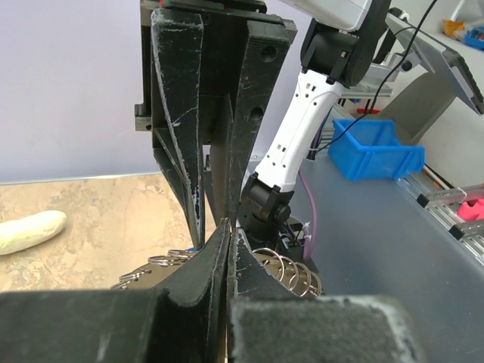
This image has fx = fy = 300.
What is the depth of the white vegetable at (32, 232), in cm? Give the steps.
Actual span ≈ 5.0 cm
Edge pixels: (28, 216), (35, 244)
Apparent span = √((35 - 28)² + (244 - 216)²) = 29 px
Distance = focal length · actual span / apparent span = 300 · 5.0 / 29 = 51.7 cm
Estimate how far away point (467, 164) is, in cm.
211.7
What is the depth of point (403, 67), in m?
0.74
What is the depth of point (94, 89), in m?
0.61
